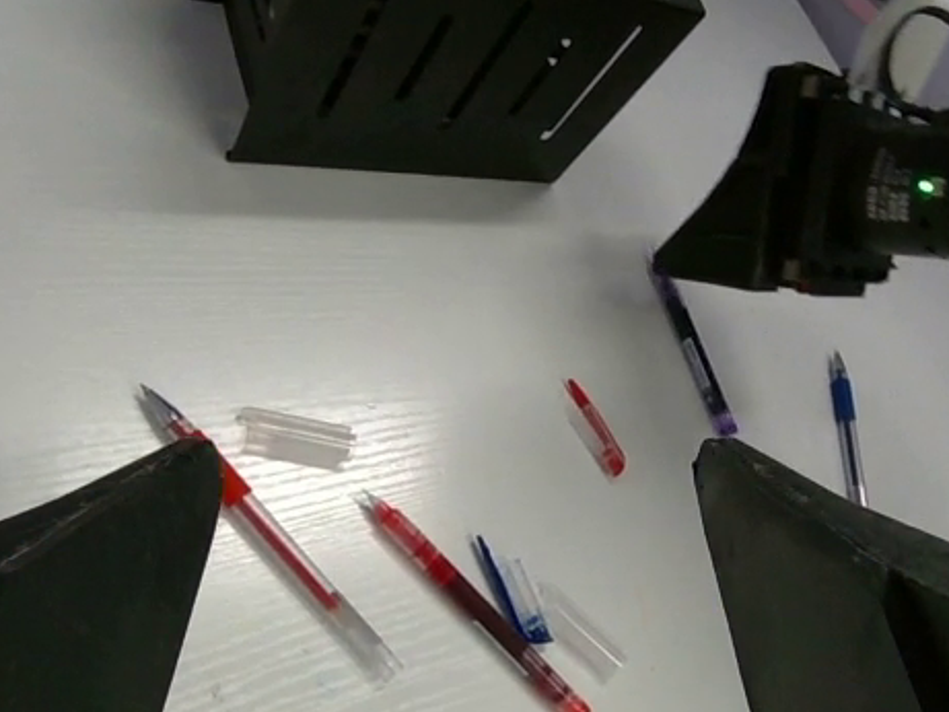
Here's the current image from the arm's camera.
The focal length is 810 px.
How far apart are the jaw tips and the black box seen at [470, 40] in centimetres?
23.5 centimeters.
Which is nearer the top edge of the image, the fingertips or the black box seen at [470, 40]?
The black box seen at [470, 40].
